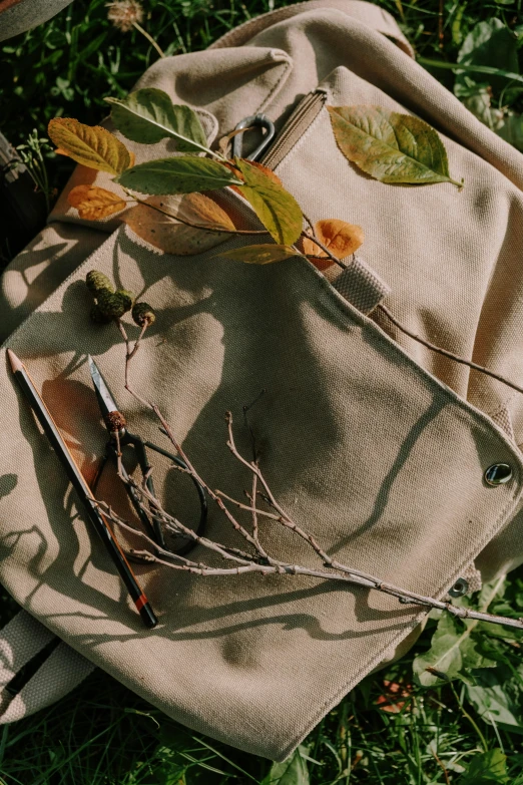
The scissor handle seen at (150, 485) and the surface at (240, 384) are 76 millimeters apart.
The estimated distance from the scissors seen at (142, 461) to the pencil seen at (81, 489) is 37 millimeters.
Measured from the camera, the pencil is 608 millimeters away.
